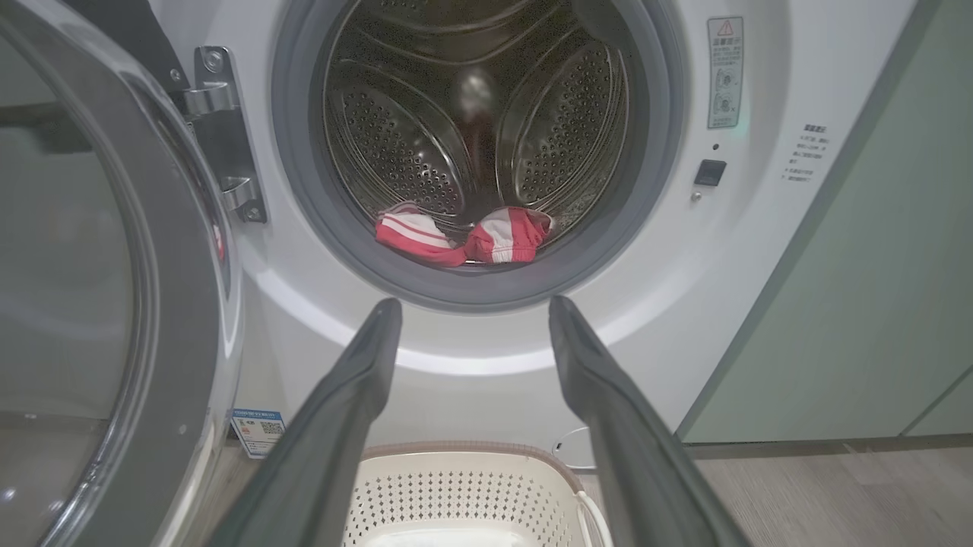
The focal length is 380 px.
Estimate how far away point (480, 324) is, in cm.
43.3
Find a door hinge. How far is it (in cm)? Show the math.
Pixel: (220, 136)
Edge pixels: (198, 47), (235, 209)
Apparent size = √((235 − 198)² + (209 − 47)²) = 166 px
True size ≈ 12.3 cm
Depth = focal length × true size / apparent size = 380 × 12.3 / 166 = 28.2 cm
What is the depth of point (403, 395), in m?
0.47
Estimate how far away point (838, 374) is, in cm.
50.0
